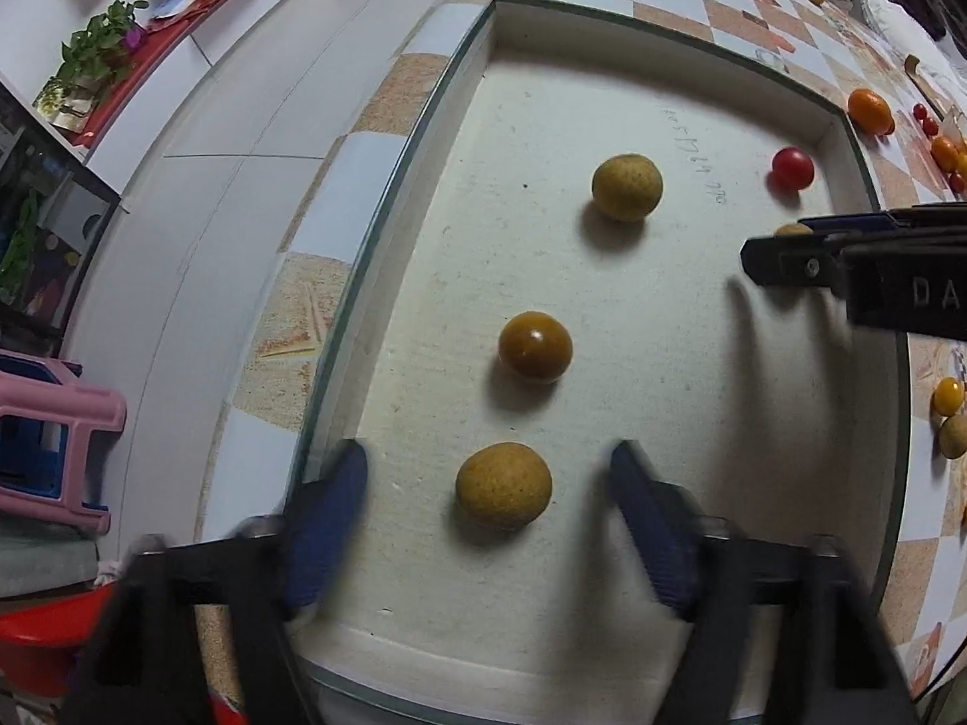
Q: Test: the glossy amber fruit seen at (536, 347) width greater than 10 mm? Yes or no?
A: yes
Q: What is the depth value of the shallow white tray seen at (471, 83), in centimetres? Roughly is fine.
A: 16 cm
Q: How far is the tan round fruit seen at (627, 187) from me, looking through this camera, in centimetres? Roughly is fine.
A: 13 cm
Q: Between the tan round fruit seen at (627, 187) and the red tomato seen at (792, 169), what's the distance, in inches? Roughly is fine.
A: 4 in
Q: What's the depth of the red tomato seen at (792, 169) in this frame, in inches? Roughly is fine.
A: 6 in
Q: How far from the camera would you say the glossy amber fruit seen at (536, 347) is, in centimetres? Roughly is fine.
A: 12 cm
